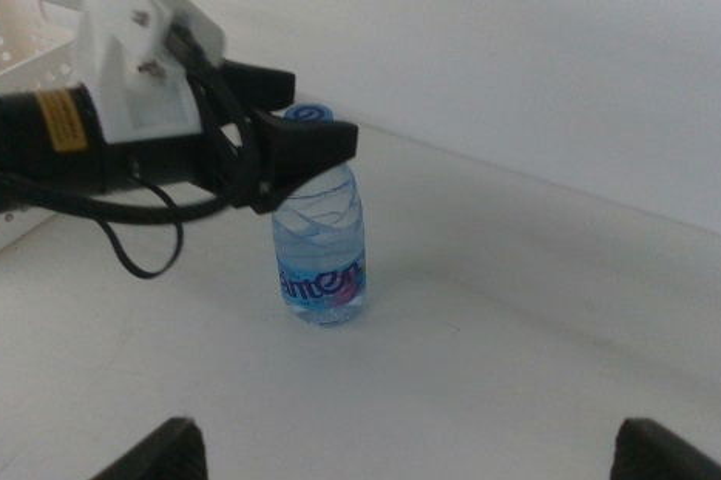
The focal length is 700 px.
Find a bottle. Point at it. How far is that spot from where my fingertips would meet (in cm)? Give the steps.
Where the fingertips would meet: at (413, 462), depth ≈ 11.9 cm
Bottle: at (317, 221), depth ≈ 46.1 cm
Ahead = object depth - fingertip depth = 46.1 - 11.9 = 34.2 cm
Right of the fingertips ≈ -4.4 cm
Down from the fingertips ≈ -6.8 cm
Total distance = sqrt(ahead^2 + right^2 + down^2) = sqrt(34.2^2 + (-4.4)^2 + (-6.8)^2) = 35.1 cm
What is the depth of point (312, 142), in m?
0.372
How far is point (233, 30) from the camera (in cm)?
80.2
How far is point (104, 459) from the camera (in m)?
0.449
